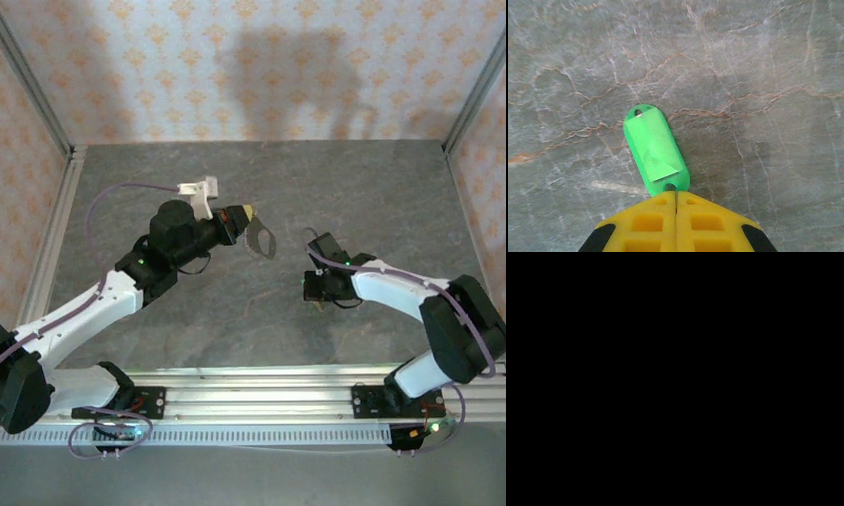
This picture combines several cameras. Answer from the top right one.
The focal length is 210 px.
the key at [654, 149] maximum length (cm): 4.1
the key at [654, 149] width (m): 0.023
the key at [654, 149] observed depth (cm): 9.9
